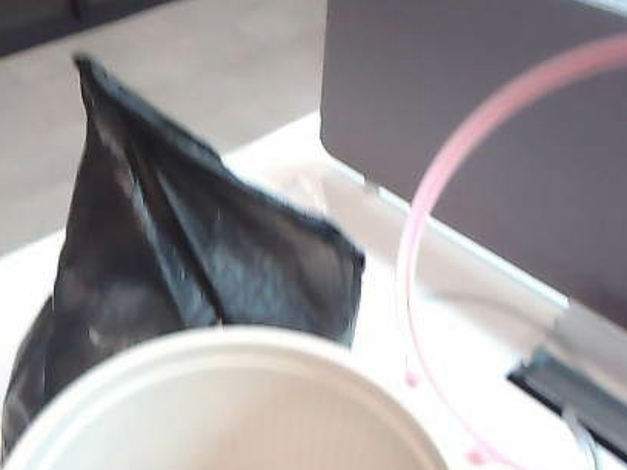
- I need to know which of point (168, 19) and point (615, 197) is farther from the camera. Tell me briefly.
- Point (168, 19) is further away.
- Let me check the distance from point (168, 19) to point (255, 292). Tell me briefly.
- Best guess: 114.4 inches.
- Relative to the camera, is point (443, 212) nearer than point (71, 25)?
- Yes
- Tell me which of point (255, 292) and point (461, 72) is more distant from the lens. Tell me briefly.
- Point (461, 72) is farther.
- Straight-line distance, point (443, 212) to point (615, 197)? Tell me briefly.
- Estimated: 9.0 inches.
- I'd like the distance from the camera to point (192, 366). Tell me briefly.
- Somewhere near 16.9 inches.
